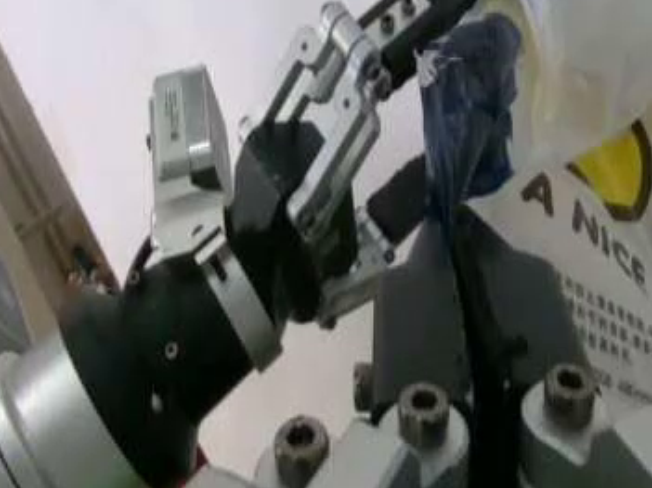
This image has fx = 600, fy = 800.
How far does pixel (337, 370) lie from the point of view of this shot? A rough figure will do. Say it as you would aloud.
seventy-two centimetres
does pixel (257, 435) exceed 60 centimetres in distance from the camera
Yes or no?
yes
Of the two, pixel (86, 160) and pixel (283, 25), which one is farther back?
pixel (86, 160)
What is the distance between pixel (65, 67) and pixel (257, 435), measured point to point? A rough figure will do. Say it as you would aloud.
forty-five centimetres
For this image, determine the depth of pixel (138, 106). A rough figure will do. Say it as you would aloud.
seventy-six centimetres
Need depth of pixel (65, 67) from the camera. A rough figure will do. Say it as you would aloud.
eighty-two centimetres
